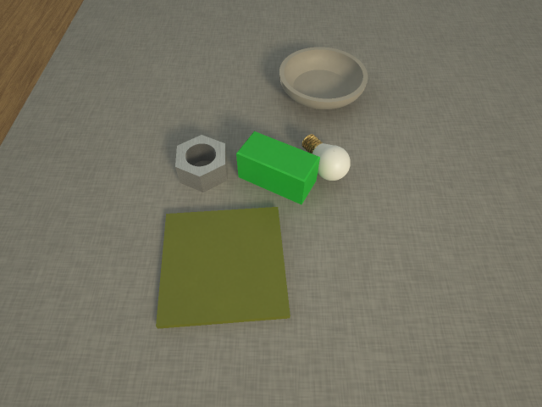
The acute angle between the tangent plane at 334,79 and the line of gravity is 90 degrees.
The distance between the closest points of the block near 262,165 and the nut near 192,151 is 0.01 m.
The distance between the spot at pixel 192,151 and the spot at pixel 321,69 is 0.17 m.
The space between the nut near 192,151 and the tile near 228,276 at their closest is 0.02 m.
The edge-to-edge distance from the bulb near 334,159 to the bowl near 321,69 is 0.04 m.
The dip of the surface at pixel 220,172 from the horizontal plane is 89 degrees.
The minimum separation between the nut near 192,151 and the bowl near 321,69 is 0.08 m.
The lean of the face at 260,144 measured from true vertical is 90 degrees.
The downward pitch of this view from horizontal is 55 degrees.
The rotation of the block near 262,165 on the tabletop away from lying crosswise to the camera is 28 degrees.
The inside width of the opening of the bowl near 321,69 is 0.07 m.
